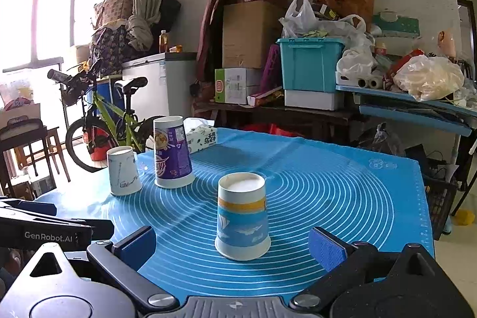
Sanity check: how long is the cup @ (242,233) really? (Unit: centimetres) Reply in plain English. I make the cup @ (242,233) about 10.2 centimetres.
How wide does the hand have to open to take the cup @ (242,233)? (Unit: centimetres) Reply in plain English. 5.4 centimetres, roughly.
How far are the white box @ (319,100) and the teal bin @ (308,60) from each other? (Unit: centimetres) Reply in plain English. 20.4 centimetres
